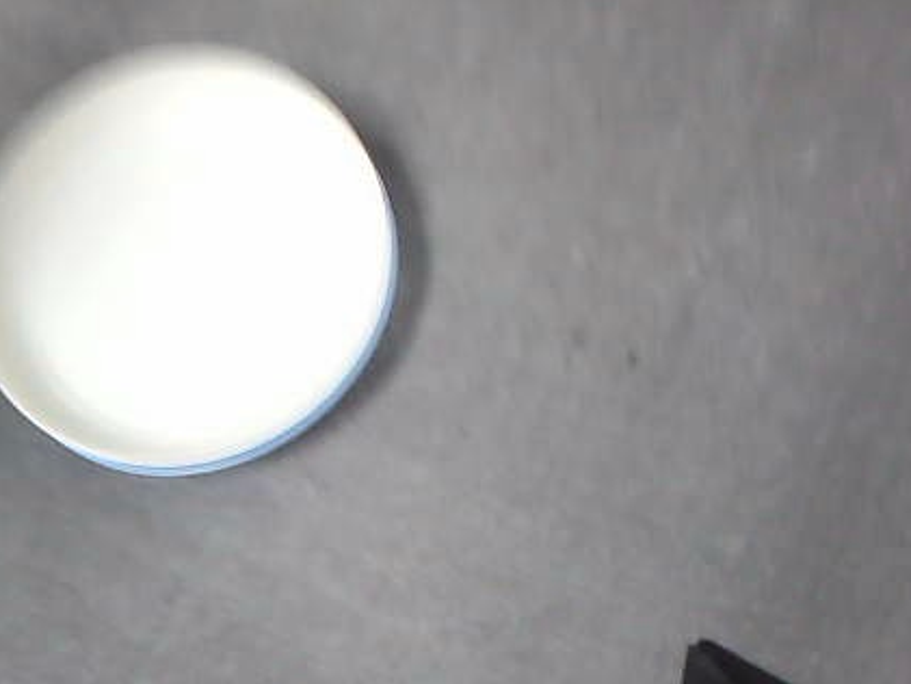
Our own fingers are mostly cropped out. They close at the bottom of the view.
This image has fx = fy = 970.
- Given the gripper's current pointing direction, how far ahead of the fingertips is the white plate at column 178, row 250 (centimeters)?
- 38 cm
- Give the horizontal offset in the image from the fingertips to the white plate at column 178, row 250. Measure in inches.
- 3 in left
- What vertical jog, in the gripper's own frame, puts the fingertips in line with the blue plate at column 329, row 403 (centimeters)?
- 7 cm down
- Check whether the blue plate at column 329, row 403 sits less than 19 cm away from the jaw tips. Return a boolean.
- false
